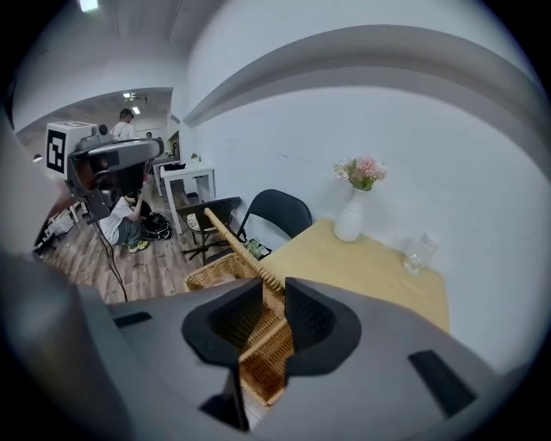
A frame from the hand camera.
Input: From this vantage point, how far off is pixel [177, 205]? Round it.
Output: ~2.1 metres
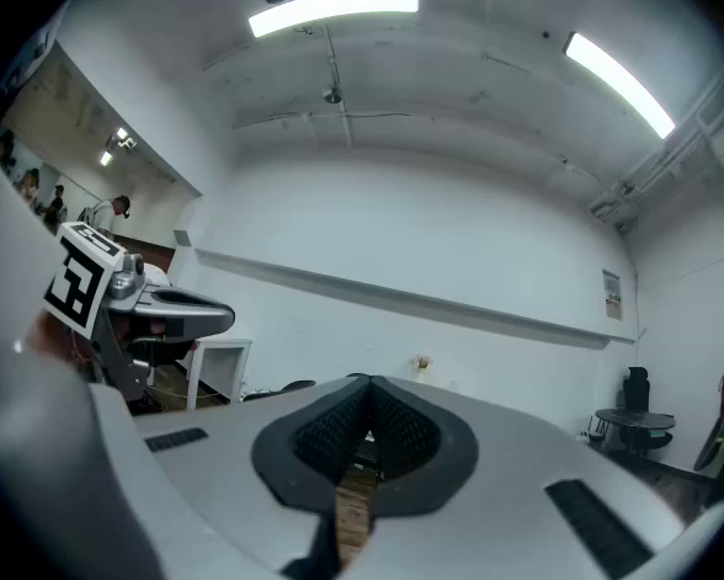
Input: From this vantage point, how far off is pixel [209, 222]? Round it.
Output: ~1.9 metres
